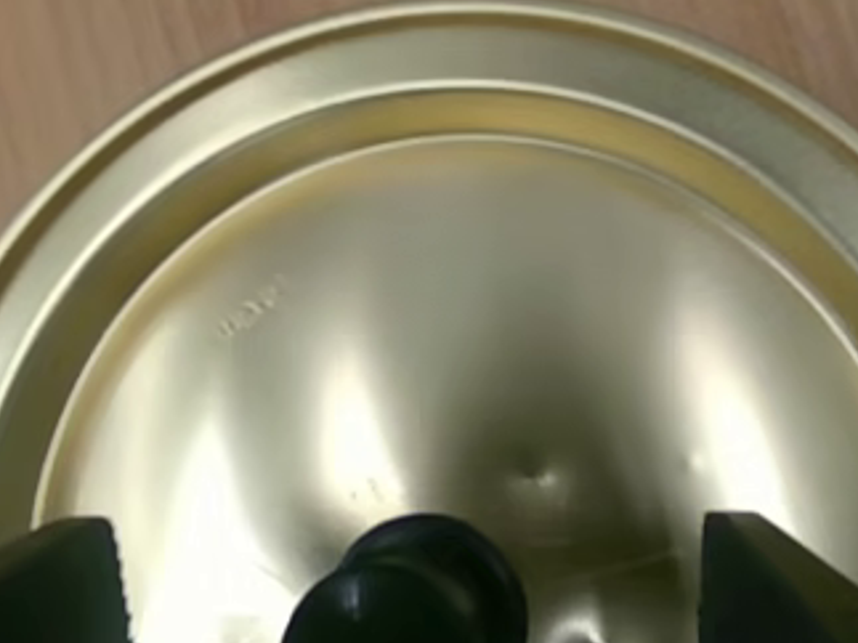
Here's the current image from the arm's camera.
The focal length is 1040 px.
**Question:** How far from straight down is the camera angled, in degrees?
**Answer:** 14

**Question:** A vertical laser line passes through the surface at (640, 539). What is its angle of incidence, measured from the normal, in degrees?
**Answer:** 5

